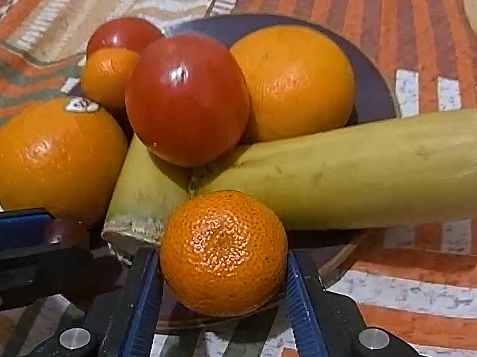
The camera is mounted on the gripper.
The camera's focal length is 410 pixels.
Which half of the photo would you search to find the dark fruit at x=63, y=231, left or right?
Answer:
left
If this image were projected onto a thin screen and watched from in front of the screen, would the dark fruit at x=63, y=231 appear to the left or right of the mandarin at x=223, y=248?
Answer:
left
